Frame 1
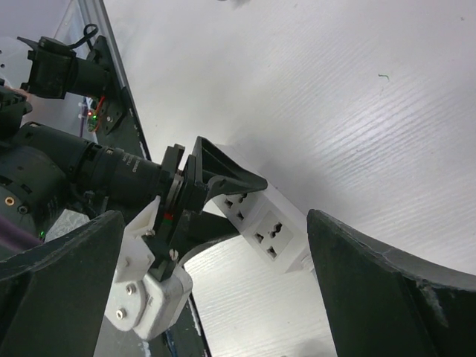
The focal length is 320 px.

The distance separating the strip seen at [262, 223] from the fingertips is 16.0 cm.
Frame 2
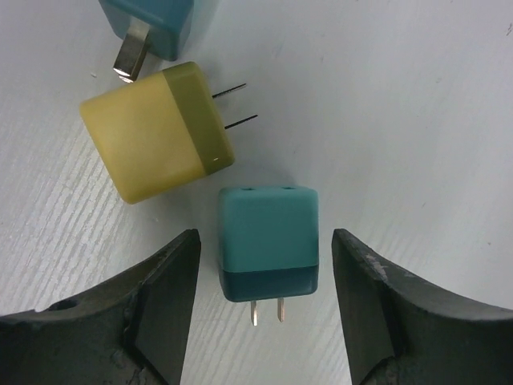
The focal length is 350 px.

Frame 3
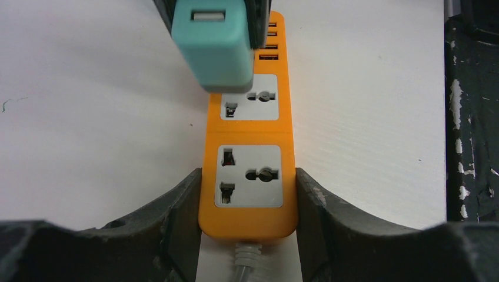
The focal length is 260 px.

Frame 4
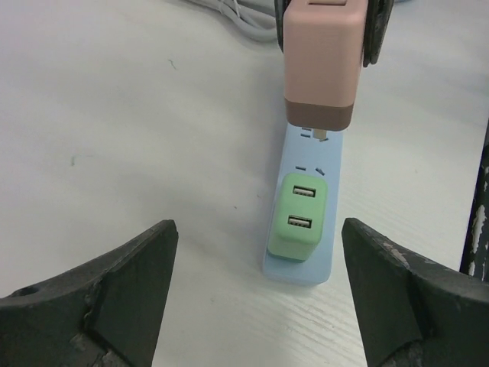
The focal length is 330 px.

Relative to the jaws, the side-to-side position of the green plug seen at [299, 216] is 2.0 cm right.
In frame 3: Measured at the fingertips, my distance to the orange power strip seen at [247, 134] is 2.5 cm.
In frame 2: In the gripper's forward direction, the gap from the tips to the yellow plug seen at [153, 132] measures 1.3 cm.
